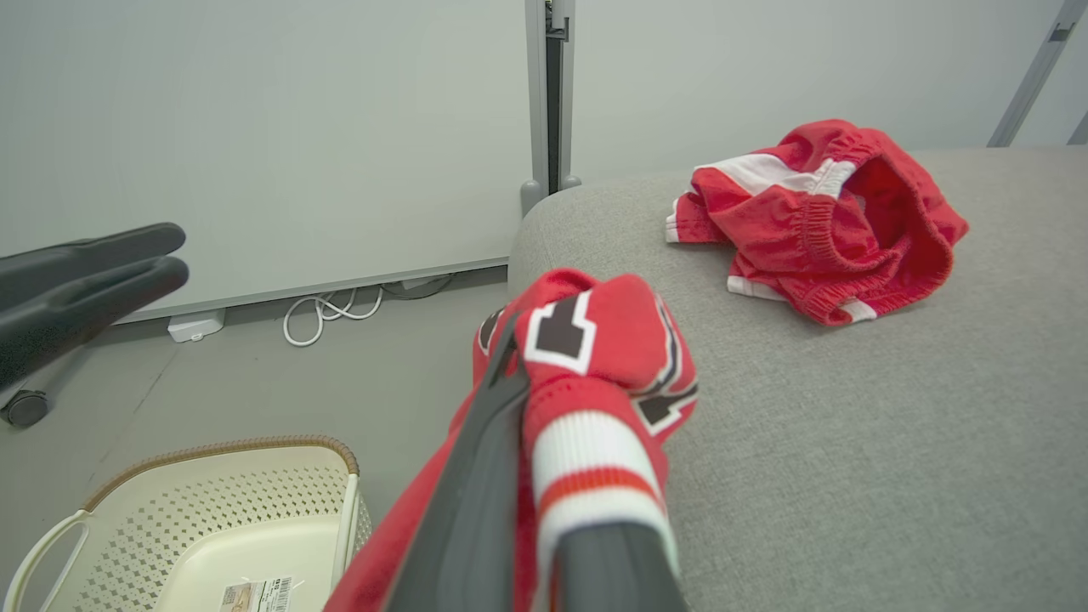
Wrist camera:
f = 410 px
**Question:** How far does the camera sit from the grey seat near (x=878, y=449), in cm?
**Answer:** ~20.6 centimeters

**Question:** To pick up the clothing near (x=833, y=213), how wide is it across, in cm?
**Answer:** ~11.0 centimeters

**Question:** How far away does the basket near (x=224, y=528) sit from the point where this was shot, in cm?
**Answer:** ~50.1 centimeters

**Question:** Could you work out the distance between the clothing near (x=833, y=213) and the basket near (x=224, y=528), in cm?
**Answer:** ~70.3 centimeters

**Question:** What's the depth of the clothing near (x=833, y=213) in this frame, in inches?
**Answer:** ~8.8 inches

